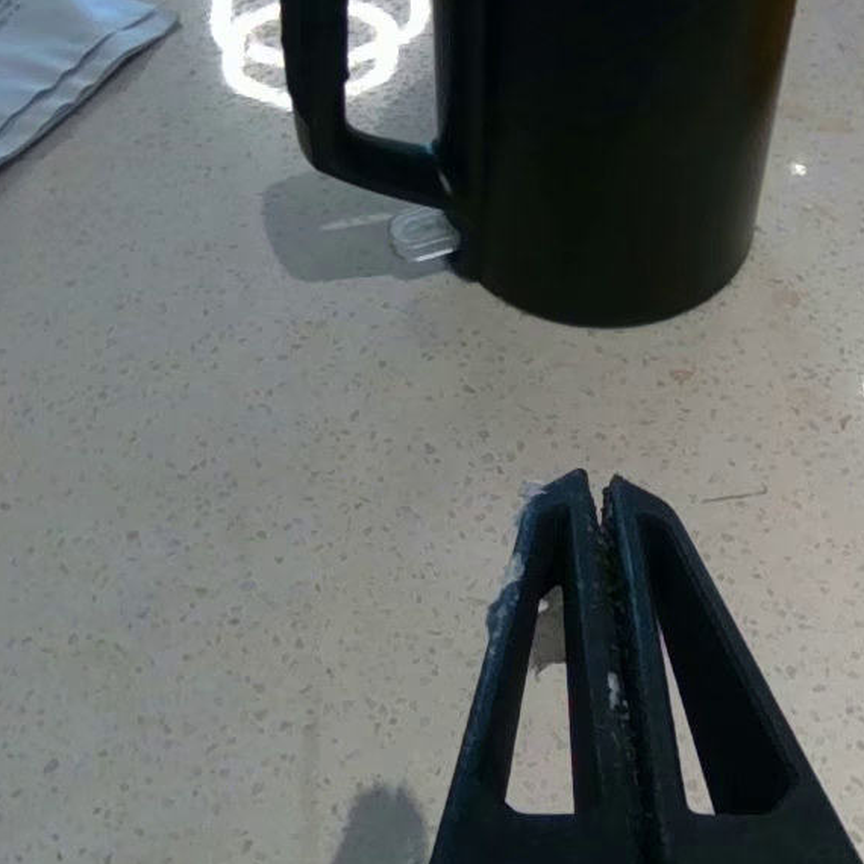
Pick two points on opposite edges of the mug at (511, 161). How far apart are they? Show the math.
Actual size ≈ 16.8 cm
Edge pixels: (309, 161), (764, 161)
Size in the image = 764 − 309 = 455 px
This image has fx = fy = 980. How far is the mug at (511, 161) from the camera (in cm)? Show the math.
Distance from the camera = focal length × actual size / size in the image = 980 × 16.8 / 455 = 36.2 cm
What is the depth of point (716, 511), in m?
0.359
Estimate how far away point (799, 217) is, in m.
0.435
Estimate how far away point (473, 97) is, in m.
0.341
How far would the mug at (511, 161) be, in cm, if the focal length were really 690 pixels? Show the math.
Distance from the camera = focal length × actual size / size in the image = 690 × 16.8 / 455 = 25.5 cm
